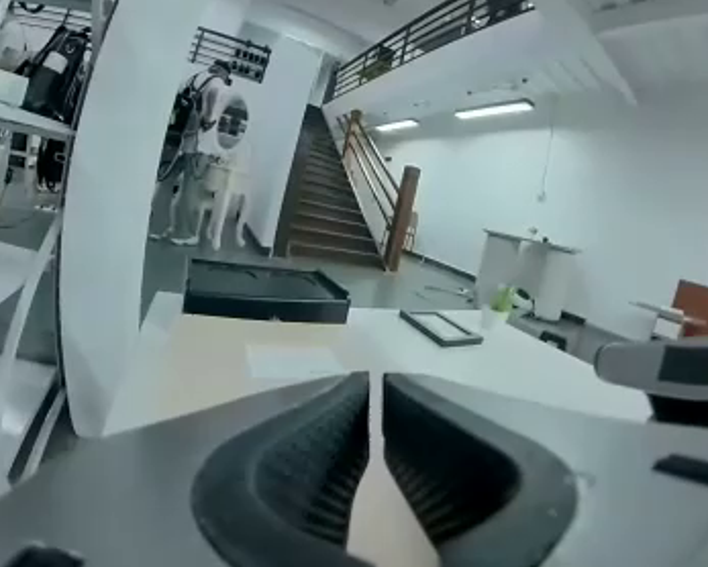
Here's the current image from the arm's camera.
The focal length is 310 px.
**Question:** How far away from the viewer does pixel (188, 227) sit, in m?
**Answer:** 2.786 metres

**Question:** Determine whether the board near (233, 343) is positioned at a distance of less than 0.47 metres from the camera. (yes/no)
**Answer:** Yes

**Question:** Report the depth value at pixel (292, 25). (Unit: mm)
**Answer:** 4790 millimetres

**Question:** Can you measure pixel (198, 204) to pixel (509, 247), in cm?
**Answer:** 331.4 centimetres

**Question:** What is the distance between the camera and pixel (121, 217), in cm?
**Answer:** 82.2 centimetres

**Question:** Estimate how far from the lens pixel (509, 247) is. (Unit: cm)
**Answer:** 320.8 centimetres

